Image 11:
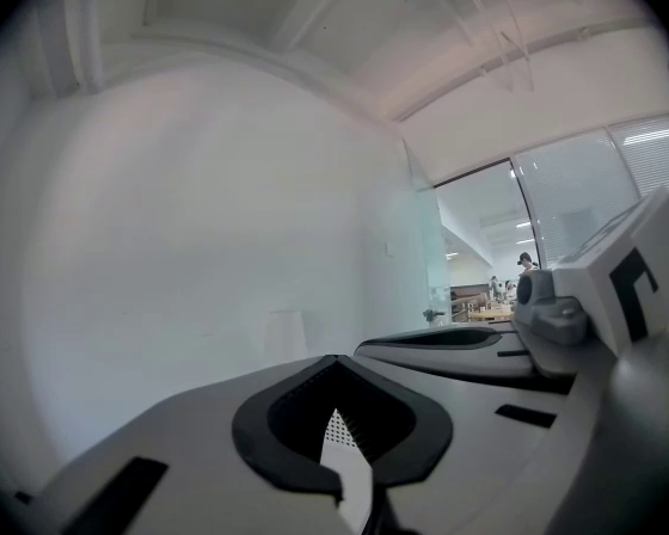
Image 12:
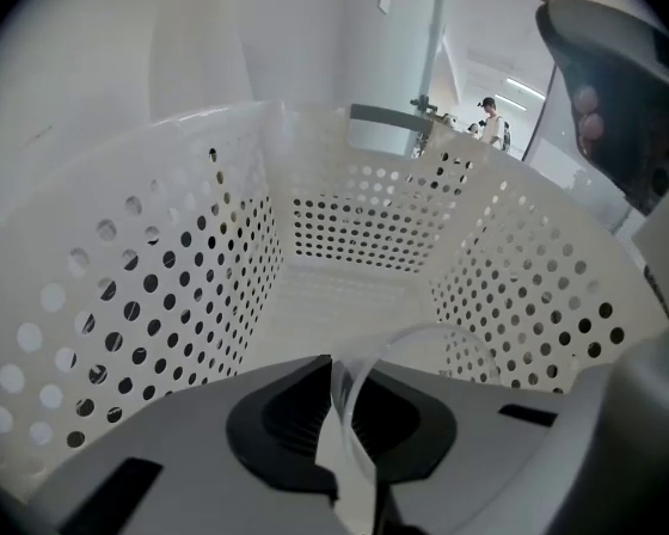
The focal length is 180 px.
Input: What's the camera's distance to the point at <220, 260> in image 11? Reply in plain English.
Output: 59.1 cm from the camera.
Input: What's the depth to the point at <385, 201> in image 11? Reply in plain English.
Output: Somewhere near 127.3 cm.
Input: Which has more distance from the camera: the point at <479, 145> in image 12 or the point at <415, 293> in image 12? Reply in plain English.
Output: The point at <415, 293> in image 12, I'd say.
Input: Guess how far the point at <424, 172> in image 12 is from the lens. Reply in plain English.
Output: Roughly 17.5 cm.
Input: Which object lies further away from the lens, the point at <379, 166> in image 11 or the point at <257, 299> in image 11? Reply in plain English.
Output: the point at <379, 166> in image 11
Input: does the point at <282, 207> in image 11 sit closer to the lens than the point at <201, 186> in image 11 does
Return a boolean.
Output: False
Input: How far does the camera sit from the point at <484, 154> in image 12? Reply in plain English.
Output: Roughly 14.4 cm from the viewpoint.
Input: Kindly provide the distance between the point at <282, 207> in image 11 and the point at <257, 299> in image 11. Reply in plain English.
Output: ~41.5 cm
